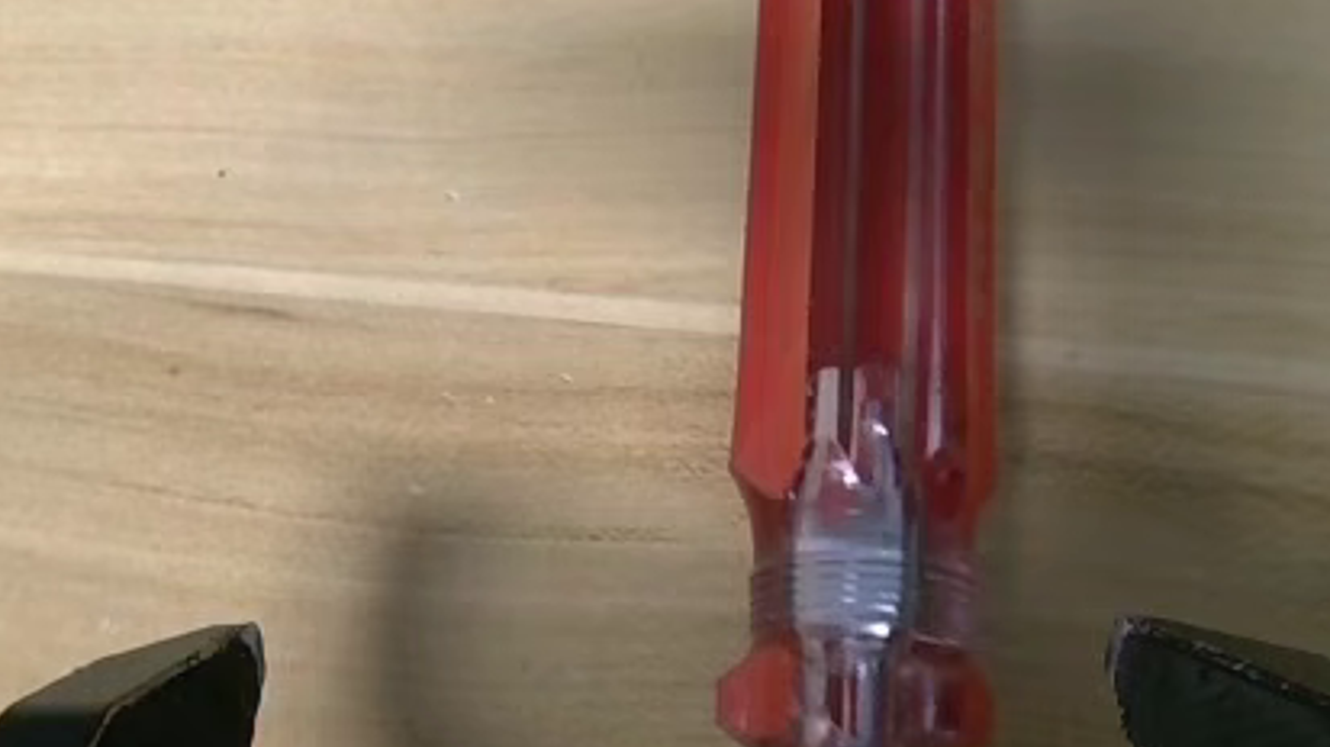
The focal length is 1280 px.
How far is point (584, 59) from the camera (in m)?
0.146
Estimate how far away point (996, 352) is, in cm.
13.1
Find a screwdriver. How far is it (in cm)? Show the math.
Position in the image: (864, 429)
Edges: (753, 589), (975, 592)
Size in the image = sqrt((975 - 753)**2 + (592 - 589)**2) = 222 px
Physical size ~ 2.0 cm
Distance = focal length * physical size / size in the image = 1280 * 2.0 / 222 = 11.5 cm
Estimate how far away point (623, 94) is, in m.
0.144
